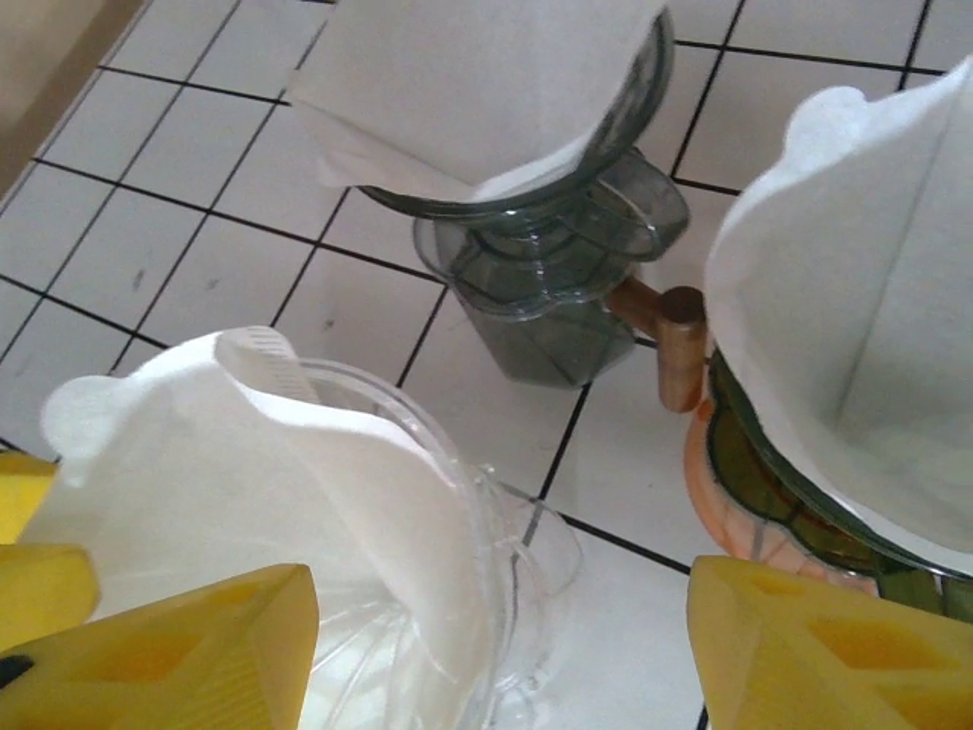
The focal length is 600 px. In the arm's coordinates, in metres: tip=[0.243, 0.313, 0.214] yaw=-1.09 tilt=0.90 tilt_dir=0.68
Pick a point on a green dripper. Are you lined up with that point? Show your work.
Green dripper: pixel (791, 487)
Where the gripper would land if lowered vertically: (606, 618)
Error right in the image ≈ 0.053 m
Error up in the image ≈ 0.021 m
Image right, in the arm's axes = (cos(yaw), sin(yaw)) = (cos(-1.09), sin(-1.09)) = (0.462, -0.887)
Image up, in the arm's axes = (-sin(yaw), cos(yaw)) = (0.887, 0.462)
Move = error right * image right + error up * image up = 0.053 * (0.462, -0.887) + 0.021 * (0.887, 0.462) = (0.043, -0.037) m
Target = tip + move = (0.243, 0.313) + (0.043, -0.037) = (0.286, 0.276) m
Distance to move = sqrt(0.043^2 + (-0.037)^2) = 0.057 m
Lined up (within 0.02 m)? 0.057 >= 0.02, so no
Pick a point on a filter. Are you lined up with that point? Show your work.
Filter: pixel (228, 472)
Where the gripper would land if lowered vertically: (606, 618)
Error right in the image ≈ -0.074 m
Error up in the image ≈ 0.032 m
Image right, in the arm's axes = (cos(yaw), sin(yaw)) = (cos(-1.09), sin(-1.09)) = (0.462, -0.887)
Image up, in the arm's axes = (-sin(yaw), cos(yaw)) = (0.887, 0.462)
Move = error right * image right + error up * image up = -0.074 * (0.462, -0.887) + 0.032 * (0.887, 0.462) = (-0.006, 0.080) m
Target = tip + move = (0.243, 0.313) + (-0.006, 0.080) = (0.237, 0.393) m
Distance to move = sqrt((-0.006)^2 + 0.080^2) = 0.080 m
Lined up (within 0.02 m)? 0.080 >= 0.02, so no
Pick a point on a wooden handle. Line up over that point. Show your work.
Wooden handle: pixel (669, 342)
Where the gripper would land if lowered vertically: (606, 618)
Error right in the image ≈ 0.039 m
Error up in the image ≈ 0.095 m
Image right, in the arm's axes = (cos(yaw), sin(yaw)) = (cos(-1.09), sin(-1.09)) = (0.462, -0.887)
Image up, in the arm's axes = (-sin(yaw), cos(yaw)) = (0.887, 0.462)
Move = error right * image right + error up * image up = 0.039 * (0.462, -0.887) + 0.095 * (0.887, 0.462) = (0.102, 0.009) m
Target = tip + move = (0.243, 0.313) + (0.102, 0.009) = (0.345, 0.322) m
Distance to move = sqrt(0.102^2 + 0.009^2) = 0.102 m
Already lined up (within 0.02 m)? 0.102 >= 0.02, so no
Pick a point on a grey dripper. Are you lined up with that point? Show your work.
Grey dripper: pixel (532, 289)
Where the gripper would land if lowered vertically: (606, 618)
Error right in the image ≈ -0.009 m
Error up in the image ≈ 0.115 m
Image right, in the arm's axes = (cos(yaw), sin(yaw)) = (cos(-1.09), sin(-1.09)) = (0.462, -0.887)
Image up, in the arm's axes = (-sin(yaw), cos(yaw)) = (0.887, 0.462)
Move = error right * image right + error up * image up = -0.009 * (0.462, -0.887) + 0.115 * (0.887, 0.462) = (0.098, 0.061) m
Target = tip + move = (0.243, 0.313) + (0.098, 0.061) = (0.341, 0.374) m
Distance to move = sqrt(0.098^2 + 0.061^2) = 0.115 m
Lined up (within 0.02 m)? 0.115 >= 0.02, so no
